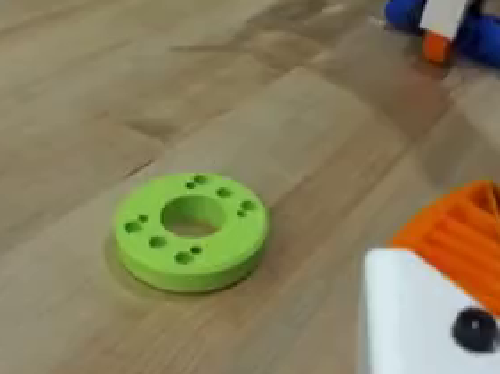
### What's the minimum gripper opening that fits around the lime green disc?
About 8.6 cm.

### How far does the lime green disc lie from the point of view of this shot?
39.9 cm or so.

